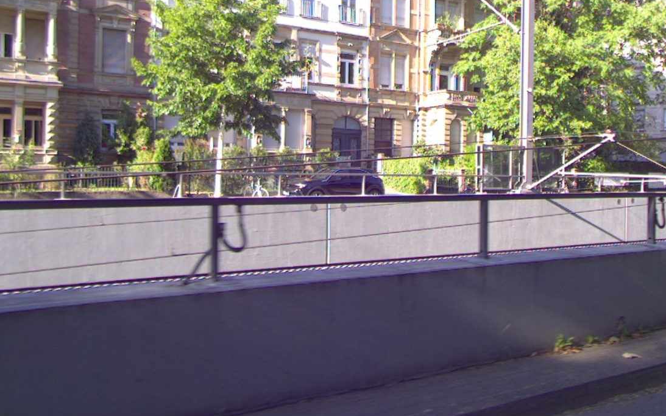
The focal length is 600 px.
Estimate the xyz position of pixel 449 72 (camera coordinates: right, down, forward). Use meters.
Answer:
(7.44, -8.27, 37.47)

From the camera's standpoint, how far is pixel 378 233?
13.3m

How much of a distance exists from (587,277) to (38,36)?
2742 centimetres

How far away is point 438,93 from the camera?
1389 inches

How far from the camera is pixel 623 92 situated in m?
34.4

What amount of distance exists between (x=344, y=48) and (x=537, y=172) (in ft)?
68.1

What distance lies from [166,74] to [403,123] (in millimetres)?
20476

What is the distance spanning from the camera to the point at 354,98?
1352 inches

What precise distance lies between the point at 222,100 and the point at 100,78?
979 cm

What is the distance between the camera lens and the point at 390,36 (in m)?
35.4

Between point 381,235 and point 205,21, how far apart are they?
11479 millimetres

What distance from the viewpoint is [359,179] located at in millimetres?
13071

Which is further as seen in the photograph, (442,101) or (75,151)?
(442,101)

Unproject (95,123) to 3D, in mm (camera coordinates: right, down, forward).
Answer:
(-10983, -3747, 27763)

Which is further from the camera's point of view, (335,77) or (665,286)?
(335,77)

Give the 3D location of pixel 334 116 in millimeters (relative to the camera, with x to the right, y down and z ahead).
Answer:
(94, -5125, 34301)

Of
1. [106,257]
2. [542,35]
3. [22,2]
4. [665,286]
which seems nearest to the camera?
[665,286]

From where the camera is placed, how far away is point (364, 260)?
13168 millimetres

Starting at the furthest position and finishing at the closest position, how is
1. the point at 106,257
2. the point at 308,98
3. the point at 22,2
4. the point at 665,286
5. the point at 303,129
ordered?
the point at 308,98 > the point at 303,129 > the point at 22,2 > the point at 106,257 > the point at 665,286

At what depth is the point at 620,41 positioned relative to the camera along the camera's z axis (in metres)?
30.2

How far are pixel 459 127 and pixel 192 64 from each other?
64.8ft

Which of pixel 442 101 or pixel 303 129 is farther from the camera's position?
pixel 442 101

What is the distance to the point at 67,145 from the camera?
2710 cm
